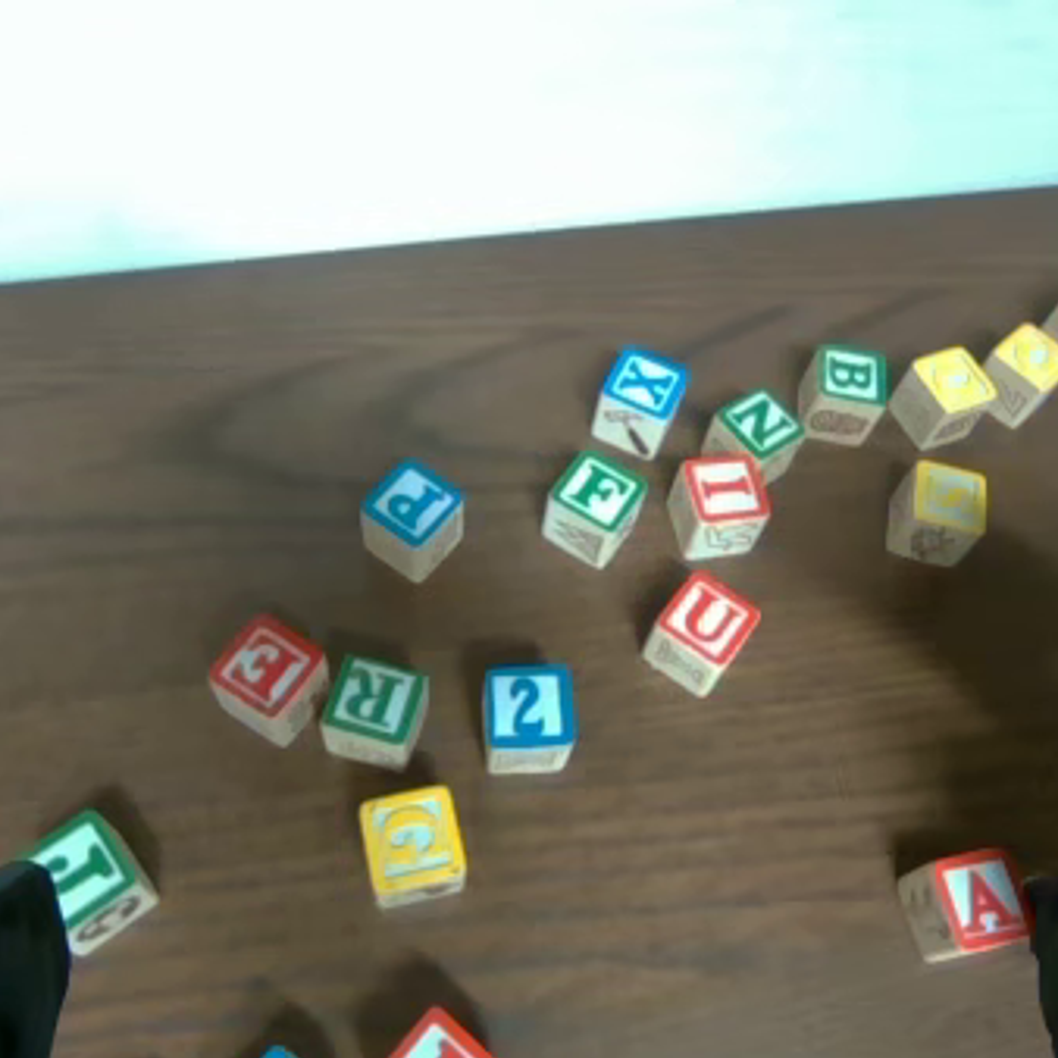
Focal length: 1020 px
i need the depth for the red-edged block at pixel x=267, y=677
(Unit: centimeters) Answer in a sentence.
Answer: In this image, the depth of the red-edged block at pixel x=267, y=677 is roughly 35.0 cm.
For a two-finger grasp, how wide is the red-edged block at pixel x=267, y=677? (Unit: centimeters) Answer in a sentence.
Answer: To fit around the red-edged block at pixel x=267, y=677, the fingers should spread 3.7 cm.
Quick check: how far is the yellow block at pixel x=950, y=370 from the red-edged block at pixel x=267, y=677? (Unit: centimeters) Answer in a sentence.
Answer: The straight-line distance between the yellow block at pixel x=950, y=370 and the red-edged block at pixel x=267, y=677 is 31.6 cm.
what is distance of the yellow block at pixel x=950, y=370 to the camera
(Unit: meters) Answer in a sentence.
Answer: The estimated depth of the yellow block at pixel x=950, y=370 from the camera is 0.447 m.
